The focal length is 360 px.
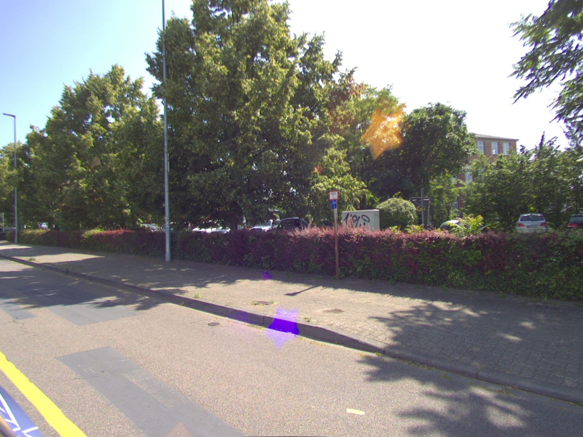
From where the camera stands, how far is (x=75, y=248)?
1989 cm

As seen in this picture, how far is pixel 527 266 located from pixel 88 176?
71.5 feet

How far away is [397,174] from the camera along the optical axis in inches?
797

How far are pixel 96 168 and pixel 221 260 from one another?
17.3 metres

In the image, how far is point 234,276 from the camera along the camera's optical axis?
9.48 meters

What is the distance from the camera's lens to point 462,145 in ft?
69.9

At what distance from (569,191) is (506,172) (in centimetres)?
401

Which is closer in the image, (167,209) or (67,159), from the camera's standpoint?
(167,209)

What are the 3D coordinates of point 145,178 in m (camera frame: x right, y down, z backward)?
(-5.52, -1.46, -13.75)

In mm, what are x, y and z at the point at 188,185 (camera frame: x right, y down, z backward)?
(-3878, -1213, -13666)

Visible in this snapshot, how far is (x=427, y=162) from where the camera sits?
20.3m

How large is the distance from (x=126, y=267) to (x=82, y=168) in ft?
37.2

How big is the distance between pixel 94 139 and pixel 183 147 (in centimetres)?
1208

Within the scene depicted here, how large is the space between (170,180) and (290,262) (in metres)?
6.83

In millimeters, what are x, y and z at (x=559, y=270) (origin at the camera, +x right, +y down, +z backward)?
(4331, 816, -5907)

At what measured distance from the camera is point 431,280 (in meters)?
7.24

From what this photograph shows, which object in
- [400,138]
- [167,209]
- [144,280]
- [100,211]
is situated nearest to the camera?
[144,280]

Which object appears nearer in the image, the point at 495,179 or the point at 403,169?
the point at 403,169

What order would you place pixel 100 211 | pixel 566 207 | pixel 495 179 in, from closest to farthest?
pixel 100 211 → pixel 566 207 → pixel 495 179

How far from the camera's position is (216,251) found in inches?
453

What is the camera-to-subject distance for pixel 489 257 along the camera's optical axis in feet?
21.4

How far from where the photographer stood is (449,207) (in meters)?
34.2

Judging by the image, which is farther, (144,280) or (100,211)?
(100,211)
